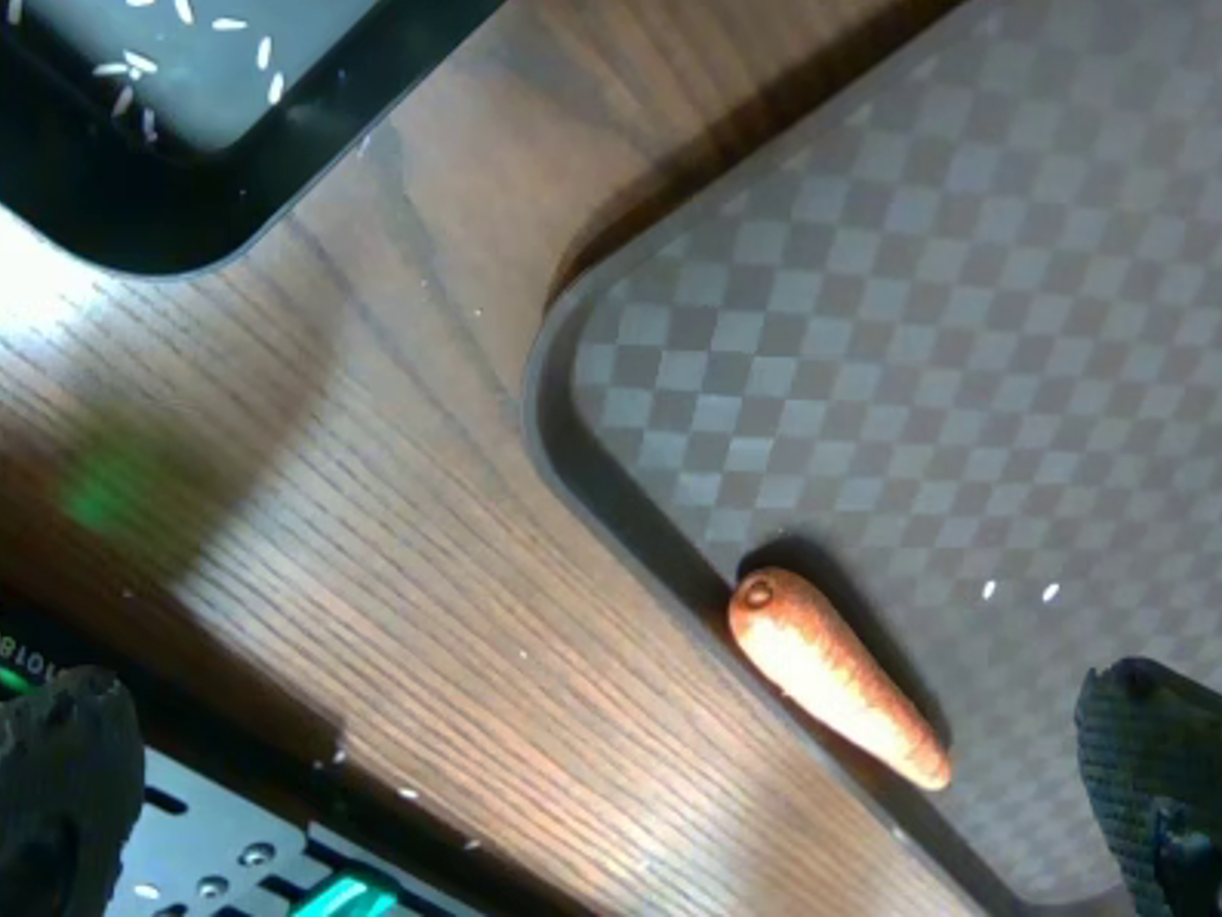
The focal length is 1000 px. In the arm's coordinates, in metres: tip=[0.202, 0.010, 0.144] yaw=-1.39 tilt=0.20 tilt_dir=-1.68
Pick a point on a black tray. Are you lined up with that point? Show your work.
Black tray: pixel (152, 207)
Where the gripper would land: (469, 188)
Gap right in the picture ≈ -0.063 m
Gap up in the picture ≈ 0.005 m
Picture right, in the arm's axes = (cos(yaw), sin(yaw)) = (cos(-1.39), sin(-1.39)) = (0.180, -0.984)
Picture up, in the arm's axes = (-sin(yaw), cos(yaw)) = (0.984, 0.180)
Move = gap right × picture right + gap up × picture up = -0.063 × (0.180, -0.984) + 0.005 × (0.984, 0.180) = (-0.006, 0.063) m
New position = tip + move = (0.202, 0.010) + (-0.006, 0.063) = (0.196, 0.073) m
Length of the move = √((-0.006)² + 0.063²) = 0.063 m
Lined up (within 0.02 m)? 0.063 ≥ 0.02, so no
